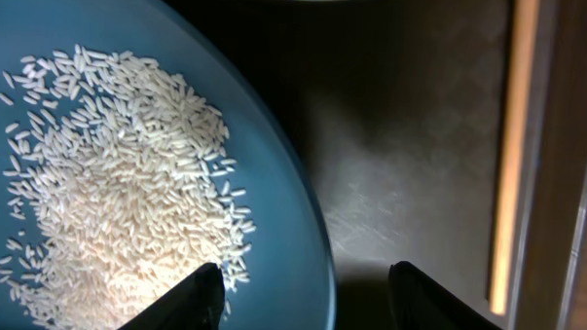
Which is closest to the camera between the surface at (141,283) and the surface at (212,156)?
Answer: the surface at (212,156)
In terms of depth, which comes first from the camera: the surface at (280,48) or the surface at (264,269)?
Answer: the surface at (280,48)
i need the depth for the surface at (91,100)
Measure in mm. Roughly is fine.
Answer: 119 mm
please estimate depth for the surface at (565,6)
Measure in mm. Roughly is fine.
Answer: 106 mm
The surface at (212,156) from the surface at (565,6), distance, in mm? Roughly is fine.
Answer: 137 mm
